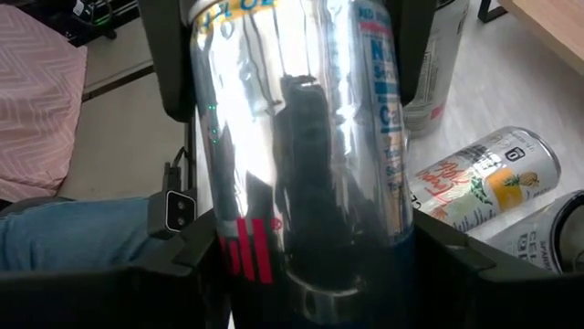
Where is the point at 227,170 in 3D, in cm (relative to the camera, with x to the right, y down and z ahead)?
(-1.5, 0.1, 6.9)

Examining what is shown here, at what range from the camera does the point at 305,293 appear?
65 millimetres

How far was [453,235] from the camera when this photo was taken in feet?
0.24

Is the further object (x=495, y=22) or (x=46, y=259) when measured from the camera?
(x=46, y=259)

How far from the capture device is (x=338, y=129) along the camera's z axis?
0.213ft

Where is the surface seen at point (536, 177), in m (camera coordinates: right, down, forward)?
(0.170, 0.009, 0.202)

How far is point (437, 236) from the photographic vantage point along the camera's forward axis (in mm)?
73

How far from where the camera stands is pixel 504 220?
0.798 feet

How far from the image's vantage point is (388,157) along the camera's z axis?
2.71 inches

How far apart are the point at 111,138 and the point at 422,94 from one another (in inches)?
71.21

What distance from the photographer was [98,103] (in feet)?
5.96

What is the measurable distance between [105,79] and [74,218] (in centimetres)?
164.2

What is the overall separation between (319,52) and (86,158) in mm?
1988

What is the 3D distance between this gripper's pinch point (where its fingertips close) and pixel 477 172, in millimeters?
165

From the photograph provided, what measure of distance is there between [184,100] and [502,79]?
32.4 cm

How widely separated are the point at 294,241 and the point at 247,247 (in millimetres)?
11

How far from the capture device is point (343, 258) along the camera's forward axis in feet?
0.21

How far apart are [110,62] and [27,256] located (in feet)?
5.81

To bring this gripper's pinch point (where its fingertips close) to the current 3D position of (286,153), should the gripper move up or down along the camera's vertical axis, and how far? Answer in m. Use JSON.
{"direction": "up", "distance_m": 0.021}

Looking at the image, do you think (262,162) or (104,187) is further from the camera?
(104,187)

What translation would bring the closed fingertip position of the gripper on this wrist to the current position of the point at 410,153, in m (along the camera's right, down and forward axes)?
(0.108, -0.029, 0.184)

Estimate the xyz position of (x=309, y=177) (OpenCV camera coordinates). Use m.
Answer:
(0.004, 0.003, 0.065)

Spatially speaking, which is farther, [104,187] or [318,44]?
[104,187]

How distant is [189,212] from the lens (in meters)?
0.32

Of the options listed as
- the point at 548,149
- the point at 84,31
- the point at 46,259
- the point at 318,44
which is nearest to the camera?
the point at 318,44

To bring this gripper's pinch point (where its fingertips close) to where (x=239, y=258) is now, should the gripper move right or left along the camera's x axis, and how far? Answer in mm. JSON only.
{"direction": "left", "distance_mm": 22}

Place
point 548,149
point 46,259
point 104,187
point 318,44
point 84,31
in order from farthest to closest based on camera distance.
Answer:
1. point 104,187
2. point 84,31
3. point 46,259
4. point 548,149
5. point 318,44
